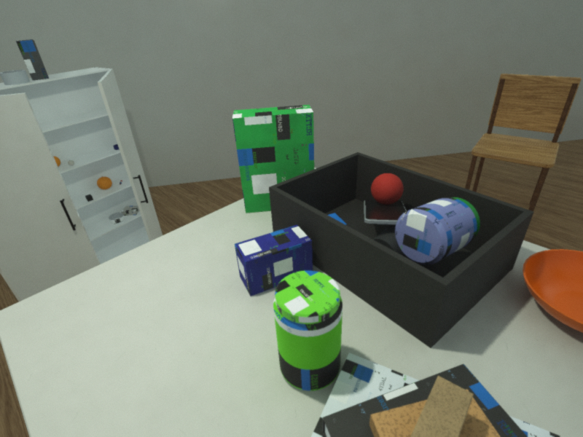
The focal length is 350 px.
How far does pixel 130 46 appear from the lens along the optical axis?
8.125ft

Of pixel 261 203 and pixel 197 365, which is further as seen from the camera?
pixel 261 203

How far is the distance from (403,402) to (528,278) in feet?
1.11

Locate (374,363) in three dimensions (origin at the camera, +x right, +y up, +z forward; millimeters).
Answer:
(108, -190, 453)

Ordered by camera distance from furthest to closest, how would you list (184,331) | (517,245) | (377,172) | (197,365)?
(377,172), (517,245), (184,331), (197,365)

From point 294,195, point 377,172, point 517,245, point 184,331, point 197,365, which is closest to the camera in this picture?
point 197,365

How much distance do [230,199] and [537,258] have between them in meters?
2.38

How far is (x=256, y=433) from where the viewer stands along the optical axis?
0.41 meters

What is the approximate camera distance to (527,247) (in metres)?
0.68

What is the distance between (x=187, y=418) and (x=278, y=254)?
265 mm

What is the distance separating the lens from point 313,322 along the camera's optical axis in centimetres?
38.3

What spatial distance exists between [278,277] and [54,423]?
35.9cm

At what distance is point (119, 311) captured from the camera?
58.8 cm

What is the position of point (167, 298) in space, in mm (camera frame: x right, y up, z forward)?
(-217, -141, 608)

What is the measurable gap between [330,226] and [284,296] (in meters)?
0.20

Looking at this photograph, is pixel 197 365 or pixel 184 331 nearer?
pixel 197 365

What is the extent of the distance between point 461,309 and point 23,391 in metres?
0.63

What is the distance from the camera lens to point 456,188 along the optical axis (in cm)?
64.7

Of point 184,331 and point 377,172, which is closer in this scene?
point 184,331

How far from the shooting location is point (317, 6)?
8.281 feet

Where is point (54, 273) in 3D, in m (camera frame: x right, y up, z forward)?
(-1.190, -0.276, 1.743)

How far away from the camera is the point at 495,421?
357 millimetres

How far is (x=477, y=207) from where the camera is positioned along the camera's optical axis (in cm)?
62.7
